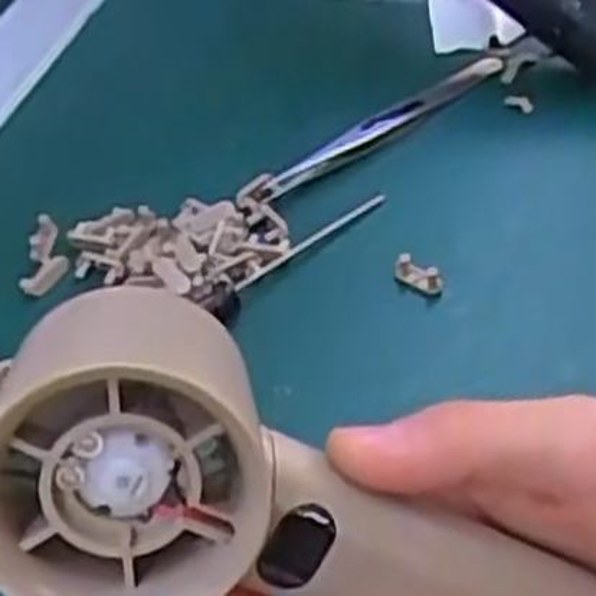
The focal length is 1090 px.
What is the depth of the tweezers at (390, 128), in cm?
46.2
